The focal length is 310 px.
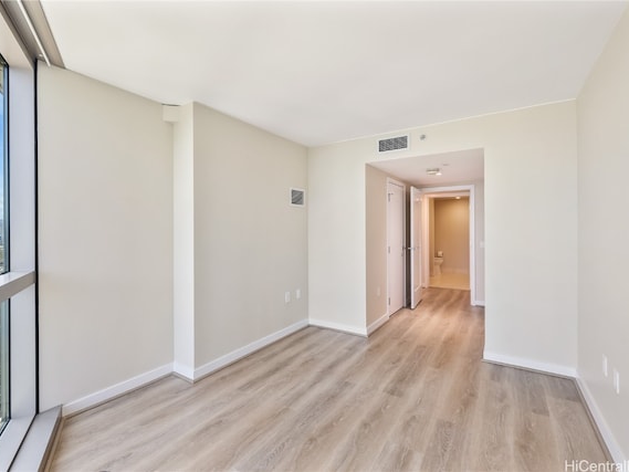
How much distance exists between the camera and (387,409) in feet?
7.68

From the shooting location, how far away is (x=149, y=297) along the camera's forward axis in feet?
8.68

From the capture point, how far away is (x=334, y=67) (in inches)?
86.6

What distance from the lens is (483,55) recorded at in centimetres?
209

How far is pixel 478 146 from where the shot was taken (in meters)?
3.22

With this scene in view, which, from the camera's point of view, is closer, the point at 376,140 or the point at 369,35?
the point at 369,35

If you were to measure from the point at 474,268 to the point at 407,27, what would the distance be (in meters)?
4.68

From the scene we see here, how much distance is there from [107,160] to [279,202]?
6.05 ft

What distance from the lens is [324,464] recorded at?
1.78 m

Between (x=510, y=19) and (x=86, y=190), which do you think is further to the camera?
(x=86, y=190)

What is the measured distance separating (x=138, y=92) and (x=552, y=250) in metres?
3.82

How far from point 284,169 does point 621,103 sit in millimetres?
2923

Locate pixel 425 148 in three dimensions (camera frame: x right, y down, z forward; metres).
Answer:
(1.20, -0.96, 3.49)

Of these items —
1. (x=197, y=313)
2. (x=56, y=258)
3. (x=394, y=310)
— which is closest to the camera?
(x=56, y=258)

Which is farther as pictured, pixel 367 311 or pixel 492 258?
pixel 367 311

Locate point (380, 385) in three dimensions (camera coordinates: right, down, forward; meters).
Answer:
(0.56, 1.28, 2.71)

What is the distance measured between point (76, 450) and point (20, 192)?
1.63 metres

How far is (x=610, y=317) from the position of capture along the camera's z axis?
1.95 metres

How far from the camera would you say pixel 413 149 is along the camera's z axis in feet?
11.7

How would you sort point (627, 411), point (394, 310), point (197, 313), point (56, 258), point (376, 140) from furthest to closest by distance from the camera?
point (394, 310), point (376, 140), point (197, 313), point (56, 258), point (627, 411)

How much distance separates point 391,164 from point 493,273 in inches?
66.2

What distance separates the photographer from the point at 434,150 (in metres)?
3.43

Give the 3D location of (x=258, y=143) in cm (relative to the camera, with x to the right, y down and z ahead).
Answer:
(-63, -103, 345)
